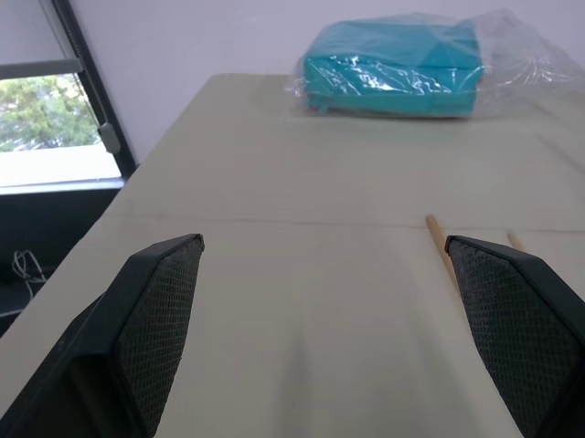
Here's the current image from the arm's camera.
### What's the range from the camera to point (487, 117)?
approximately 18.7 inches

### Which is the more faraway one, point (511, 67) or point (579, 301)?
point (511, 67)

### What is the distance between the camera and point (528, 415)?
approximately 2.6 inches

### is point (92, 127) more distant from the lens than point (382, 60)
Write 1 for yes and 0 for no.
1

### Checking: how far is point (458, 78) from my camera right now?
approximately 17.0 inches

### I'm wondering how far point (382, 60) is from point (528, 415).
approximately 17.8 inches

